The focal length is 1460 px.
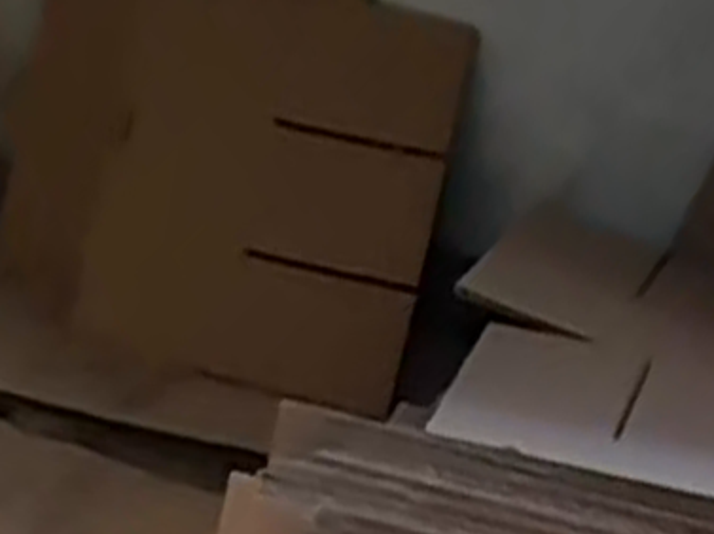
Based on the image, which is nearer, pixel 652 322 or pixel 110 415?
pixel 652 322

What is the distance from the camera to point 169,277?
33.76 inches

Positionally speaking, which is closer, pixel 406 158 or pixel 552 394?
pixel 552 394

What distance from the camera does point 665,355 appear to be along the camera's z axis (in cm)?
69.2

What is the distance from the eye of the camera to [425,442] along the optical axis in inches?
23.94

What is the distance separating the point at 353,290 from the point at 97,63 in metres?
0.19

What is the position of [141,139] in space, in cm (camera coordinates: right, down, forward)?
(-12.2, -7.2, 85.3)

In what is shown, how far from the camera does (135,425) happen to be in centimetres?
80.9

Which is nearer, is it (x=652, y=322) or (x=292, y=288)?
(x=652, y=322)

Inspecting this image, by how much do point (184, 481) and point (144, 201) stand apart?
0.18m

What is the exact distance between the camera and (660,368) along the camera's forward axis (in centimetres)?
68.4

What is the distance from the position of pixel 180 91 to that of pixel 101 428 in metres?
0.20

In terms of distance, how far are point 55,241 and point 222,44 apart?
151 millimetres

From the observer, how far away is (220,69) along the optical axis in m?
0.84

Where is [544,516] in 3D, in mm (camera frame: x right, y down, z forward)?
(74, 99, 570)

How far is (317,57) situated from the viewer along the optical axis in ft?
2.72

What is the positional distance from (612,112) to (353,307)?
0.18 meters

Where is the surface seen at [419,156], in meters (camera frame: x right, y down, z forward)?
(0.035, -0.061, 0.815)

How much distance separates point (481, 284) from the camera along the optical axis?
0.71 metres

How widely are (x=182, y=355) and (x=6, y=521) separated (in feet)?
0.48

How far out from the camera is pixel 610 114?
79.3 centimetres
